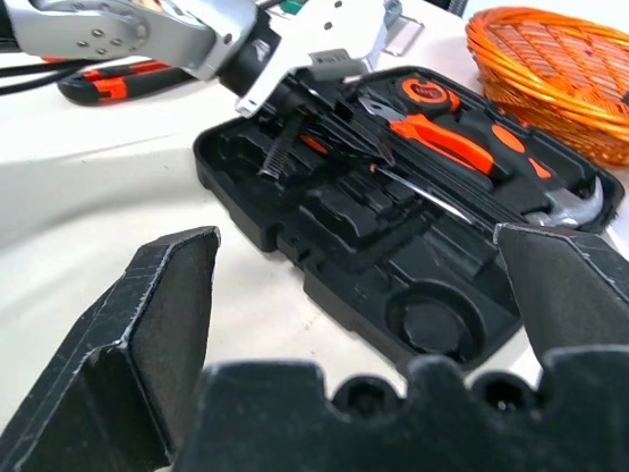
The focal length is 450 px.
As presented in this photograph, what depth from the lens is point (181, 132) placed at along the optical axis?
1.168 ft

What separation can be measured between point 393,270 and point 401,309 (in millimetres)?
25

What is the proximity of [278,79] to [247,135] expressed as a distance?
0.247 ft

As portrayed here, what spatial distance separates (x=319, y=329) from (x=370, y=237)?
6.5 centimetres

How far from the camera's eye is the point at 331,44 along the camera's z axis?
0.747ft

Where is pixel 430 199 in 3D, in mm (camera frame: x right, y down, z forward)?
(80, -26, 305)

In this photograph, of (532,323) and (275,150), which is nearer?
(532,323)

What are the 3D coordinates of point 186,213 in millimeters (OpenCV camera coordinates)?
(-83, -15, 295)

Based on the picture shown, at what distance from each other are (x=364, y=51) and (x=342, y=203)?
0.100 m

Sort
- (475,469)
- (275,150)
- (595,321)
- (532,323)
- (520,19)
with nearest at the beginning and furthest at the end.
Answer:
1. (475,469)
2. (595,321)
3. (532,323)
4. (275,150)
5. (520,19)

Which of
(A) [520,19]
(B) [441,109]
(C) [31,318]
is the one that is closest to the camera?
(C) [31,318]

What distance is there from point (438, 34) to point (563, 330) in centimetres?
61.3

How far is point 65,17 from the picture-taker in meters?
0.205

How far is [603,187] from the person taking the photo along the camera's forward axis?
341mm

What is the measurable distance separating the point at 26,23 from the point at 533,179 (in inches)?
12.92

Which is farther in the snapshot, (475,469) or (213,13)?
(213,13)

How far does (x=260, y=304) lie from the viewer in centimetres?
25.8

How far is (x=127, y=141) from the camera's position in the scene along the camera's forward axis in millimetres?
337

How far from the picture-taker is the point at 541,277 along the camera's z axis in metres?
0.082

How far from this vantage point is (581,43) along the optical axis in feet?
1.603

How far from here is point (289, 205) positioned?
11.29 inches

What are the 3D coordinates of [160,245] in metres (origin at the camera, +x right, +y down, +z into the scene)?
(-0.027, 0.002, 0.079)

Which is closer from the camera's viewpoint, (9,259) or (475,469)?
(475,469)
